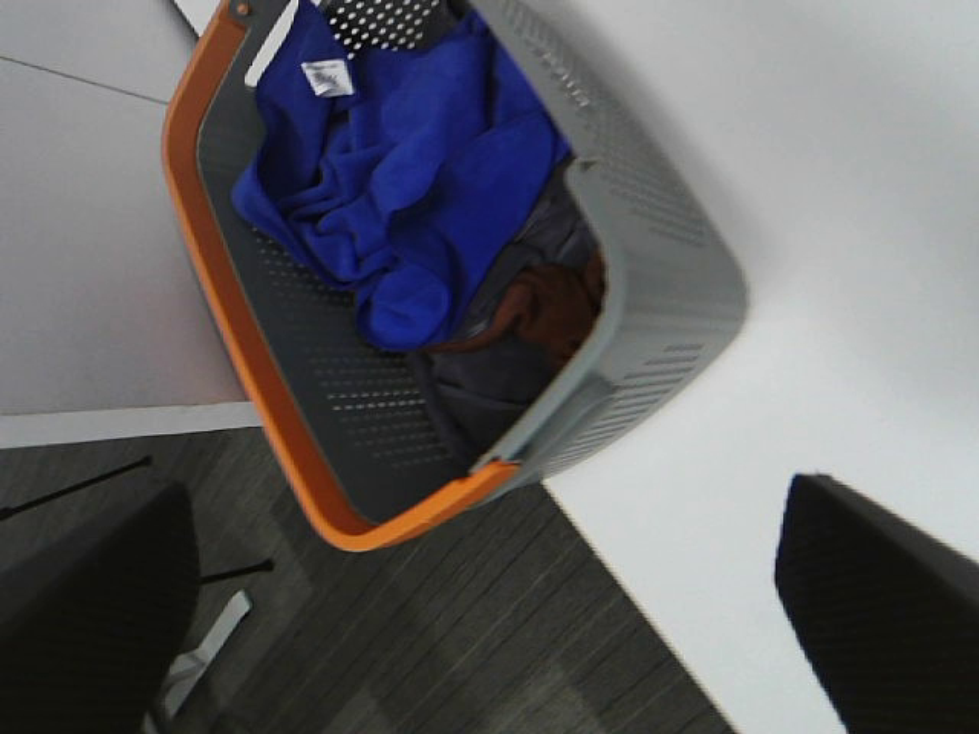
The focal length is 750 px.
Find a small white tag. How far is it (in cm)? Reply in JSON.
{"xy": [328, 77], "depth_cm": 58.5}
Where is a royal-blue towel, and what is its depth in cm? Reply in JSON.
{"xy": [400, 184], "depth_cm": 54.3}
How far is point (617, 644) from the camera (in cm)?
136.0
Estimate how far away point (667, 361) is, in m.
0.426
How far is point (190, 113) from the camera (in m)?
0.577
